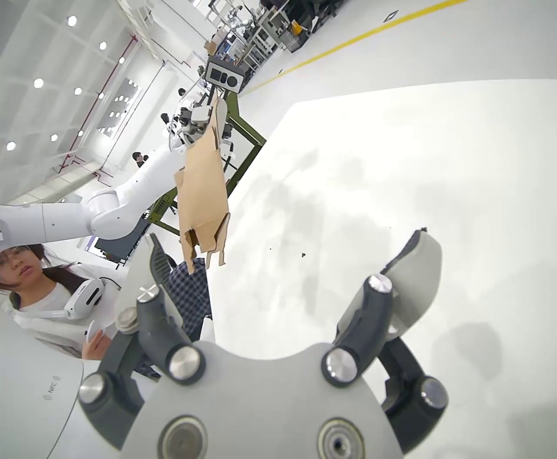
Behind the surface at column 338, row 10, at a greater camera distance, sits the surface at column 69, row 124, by 2.35 meters.
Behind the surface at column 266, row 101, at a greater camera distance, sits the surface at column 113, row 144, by 2.19 meters.
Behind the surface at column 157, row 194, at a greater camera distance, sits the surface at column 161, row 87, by 4.16 meters.
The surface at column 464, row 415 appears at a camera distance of 0.13 meters.
